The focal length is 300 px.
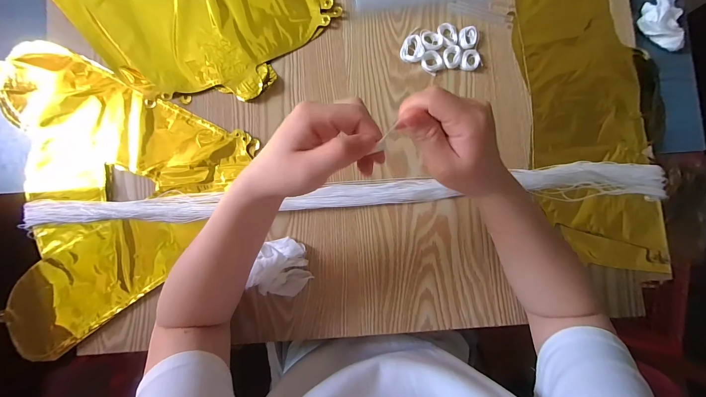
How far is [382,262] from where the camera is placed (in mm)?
388

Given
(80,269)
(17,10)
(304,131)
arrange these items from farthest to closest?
(17,10) → (80,269) → (304,131)

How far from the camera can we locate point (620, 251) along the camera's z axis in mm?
392

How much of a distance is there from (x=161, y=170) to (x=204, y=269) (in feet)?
0.623

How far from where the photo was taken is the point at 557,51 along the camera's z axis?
1.329 feet

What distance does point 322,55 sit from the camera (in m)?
0.408

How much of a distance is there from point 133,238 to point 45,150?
17.0 centimetres

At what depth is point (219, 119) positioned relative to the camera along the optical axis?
1.314 feet

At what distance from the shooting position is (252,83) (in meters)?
0.397

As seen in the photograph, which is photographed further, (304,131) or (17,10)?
(17,10)

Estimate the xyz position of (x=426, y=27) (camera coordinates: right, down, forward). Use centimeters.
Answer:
(10.2, -23.6, 41.1)

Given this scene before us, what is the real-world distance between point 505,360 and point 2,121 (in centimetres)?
87.0

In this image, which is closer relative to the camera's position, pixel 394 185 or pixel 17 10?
pixel 394 185

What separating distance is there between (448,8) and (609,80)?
238mm

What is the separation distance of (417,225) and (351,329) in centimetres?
15.8

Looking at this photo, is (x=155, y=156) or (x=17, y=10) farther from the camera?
(x=17, y=10)

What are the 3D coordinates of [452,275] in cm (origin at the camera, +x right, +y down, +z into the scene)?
(13.0, 10.1, 38.8)

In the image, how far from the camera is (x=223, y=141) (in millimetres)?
393

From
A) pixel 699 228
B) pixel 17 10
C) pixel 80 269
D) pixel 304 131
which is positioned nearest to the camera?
pixel 304 131

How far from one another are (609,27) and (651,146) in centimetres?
17.4

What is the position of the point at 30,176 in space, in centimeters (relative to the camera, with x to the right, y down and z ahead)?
(-43.3, -2.9, 39.9)

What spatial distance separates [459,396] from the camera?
0.268 metres

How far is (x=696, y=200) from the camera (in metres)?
0.643
